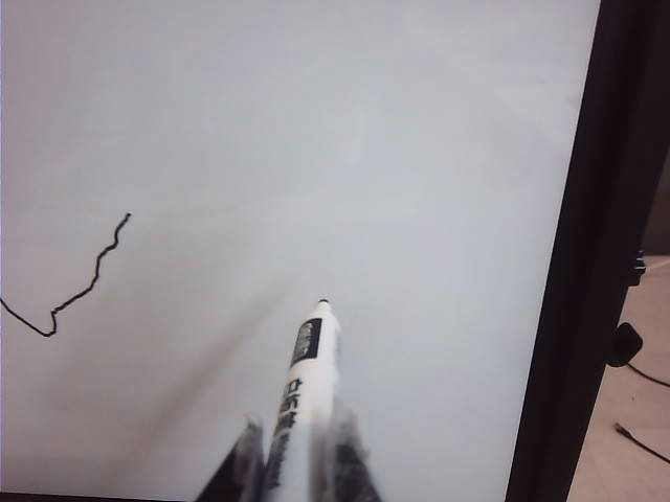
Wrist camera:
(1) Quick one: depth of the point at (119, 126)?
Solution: Looks like 0.242 m.
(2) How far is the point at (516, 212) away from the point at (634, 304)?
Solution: Estimated: 1.752 m.
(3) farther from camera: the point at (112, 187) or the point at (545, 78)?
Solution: The point at (112, 187) is further.
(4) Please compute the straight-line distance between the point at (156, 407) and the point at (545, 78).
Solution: Roughly 0.316 m in a straight line.
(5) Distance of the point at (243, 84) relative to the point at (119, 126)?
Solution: That's roughly 0.070 m.
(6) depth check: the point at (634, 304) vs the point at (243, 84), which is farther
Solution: The point at (634, 304) is further away.
